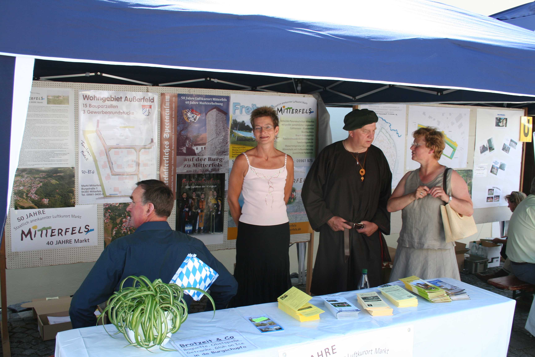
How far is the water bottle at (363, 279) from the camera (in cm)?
228.3
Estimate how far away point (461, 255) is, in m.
4.82
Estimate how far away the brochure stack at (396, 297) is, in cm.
185.7
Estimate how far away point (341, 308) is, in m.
1.72
